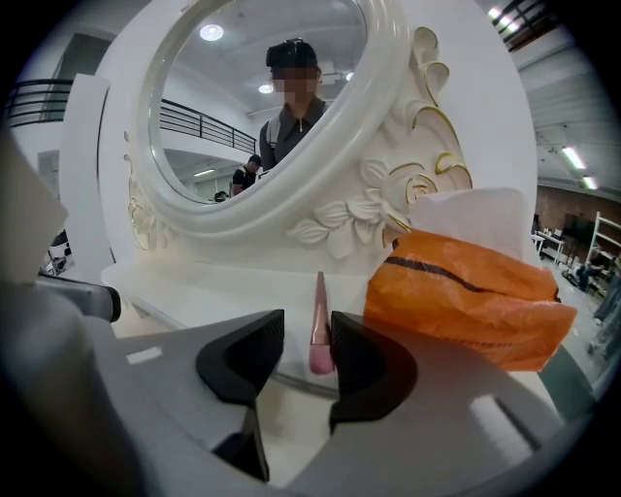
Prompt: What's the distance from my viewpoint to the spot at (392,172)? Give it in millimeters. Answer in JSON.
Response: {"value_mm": 123}

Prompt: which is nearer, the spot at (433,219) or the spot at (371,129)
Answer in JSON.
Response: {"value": "spot at (433,219)"}

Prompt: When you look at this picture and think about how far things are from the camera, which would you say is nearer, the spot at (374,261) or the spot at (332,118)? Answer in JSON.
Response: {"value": "spot at (332,118)"}

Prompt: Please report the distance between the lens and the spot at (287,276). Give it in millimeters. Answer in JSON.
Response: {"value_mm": 187}

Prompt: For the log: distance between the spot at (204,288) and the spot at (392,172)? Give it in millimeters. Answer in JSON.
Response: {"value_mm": 255}

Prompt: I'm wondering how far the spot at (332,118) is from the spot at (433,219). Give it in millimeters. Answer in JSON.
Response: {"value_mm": 122}

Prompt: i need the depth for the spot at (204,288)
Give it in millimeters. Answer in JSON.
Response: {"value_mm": 163}

